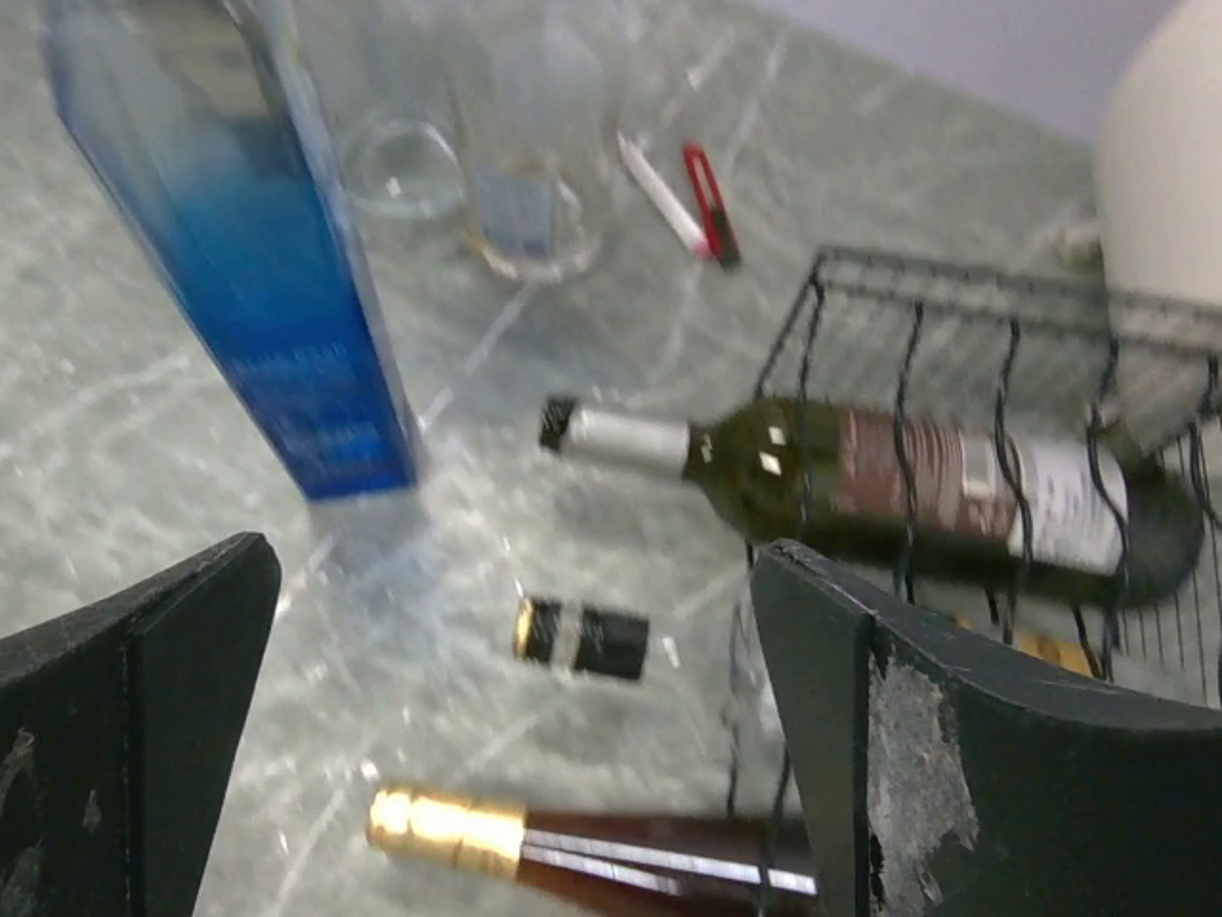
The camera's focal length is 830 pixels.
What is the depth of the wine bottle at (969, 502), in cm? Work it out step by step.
Actual size ≈ 29.0 cm
Endpoints: (543, 427), (1201, 544)
Size in pixels = √((1201 - 543)² + (544 - 427)²) = 668 px
Distance from the camera = focal length × actual size / size in pixels = 830 × 29.0 / 668 = 36.0 cm
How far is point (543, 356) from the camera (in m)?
0.474
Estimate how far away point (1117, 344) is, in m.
0.334
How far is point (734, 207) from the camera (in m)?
0.522
